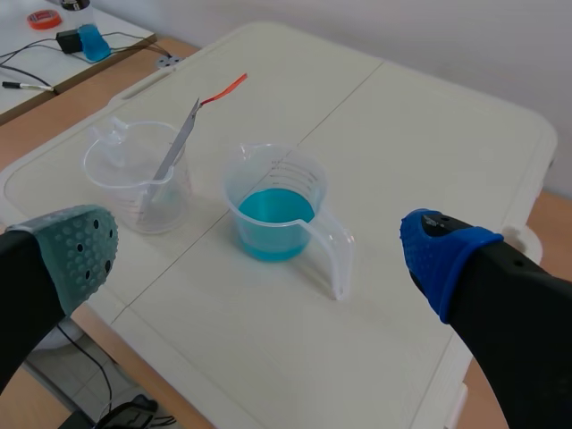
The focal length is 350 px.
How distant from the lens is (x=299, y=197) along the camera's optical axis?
1.162 ft

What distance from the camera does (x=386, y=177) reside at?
435mm

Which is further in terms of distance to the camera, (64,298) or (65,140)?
(65,140)

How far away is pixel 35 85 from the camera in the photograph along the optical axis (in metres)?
0.879

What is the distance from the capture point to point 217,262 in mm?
362

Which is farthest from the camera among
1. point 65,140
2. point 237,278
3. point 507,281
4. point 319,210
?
point 65,140

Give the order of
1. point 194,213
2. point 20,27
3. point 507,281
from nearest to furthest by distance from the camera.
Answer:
point 507,281 → point 194,213 → point 20,27

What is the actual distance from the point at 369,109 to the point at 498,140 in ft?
0.596

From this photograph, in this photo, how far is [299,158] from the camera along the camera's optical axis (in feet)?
1.103

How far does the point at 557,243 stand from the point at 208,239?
53.1 centimetres

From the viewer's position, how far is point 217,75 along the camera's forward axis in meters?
0.558

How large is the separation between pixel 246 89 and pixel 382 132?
217mm

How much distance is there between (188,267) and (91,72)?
0.844 m

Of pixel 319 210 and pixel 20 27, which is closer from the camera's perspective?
pixel 319 210

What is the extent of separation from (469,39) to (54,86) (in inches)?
37.83

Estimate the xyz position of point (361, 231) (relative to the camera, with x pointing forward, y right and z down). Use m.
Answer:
(0.389, 0.078, 0.021)

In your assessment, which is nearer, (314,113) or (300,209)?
(300,209)

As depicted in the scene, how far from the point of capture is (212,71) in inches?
22.15

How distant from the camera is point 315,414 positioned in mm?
281

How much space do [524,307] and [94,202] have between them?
0.438 m

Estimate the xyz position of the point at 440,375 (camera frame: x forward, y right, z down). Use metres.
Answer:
(0.301, 0.130, 0.142)

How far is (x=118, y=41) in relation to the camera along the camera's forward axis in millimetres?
1017

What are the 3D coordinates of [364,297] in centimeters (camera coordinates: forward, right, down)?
(34.2, 7.1, 8.3)
